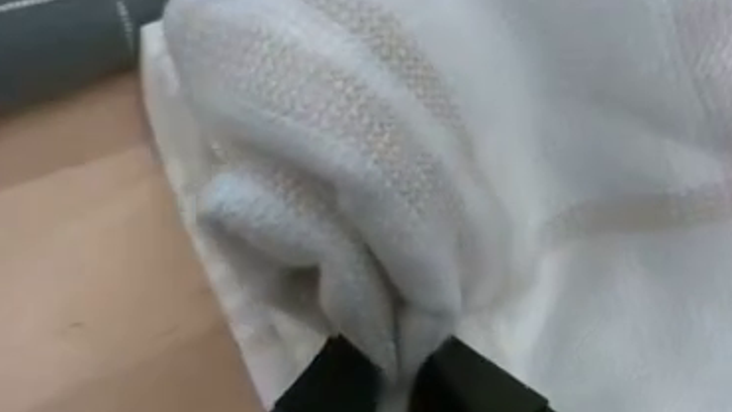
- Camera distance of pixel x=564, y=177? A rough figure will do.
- About 15 cm
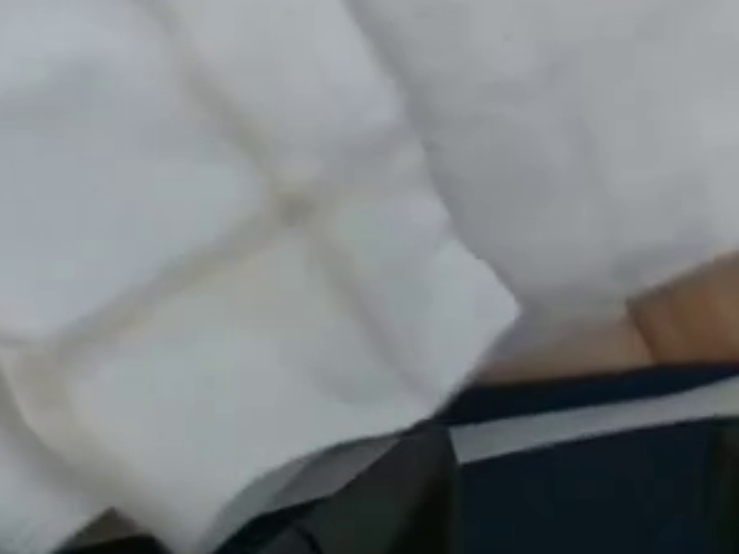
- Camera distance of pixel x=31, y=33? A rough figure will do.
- About 17 cm
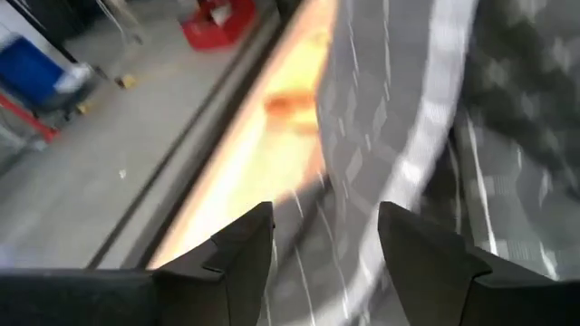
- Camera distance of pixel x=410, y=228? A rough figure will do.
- About 8 cm
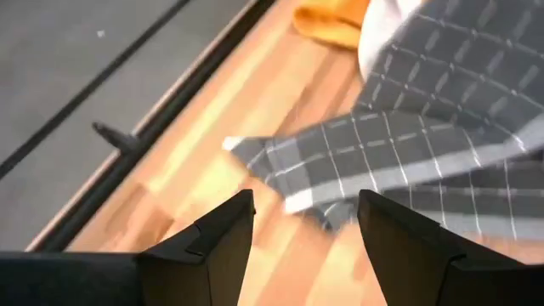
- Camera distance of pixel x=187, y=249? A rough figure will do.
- About 6 cm
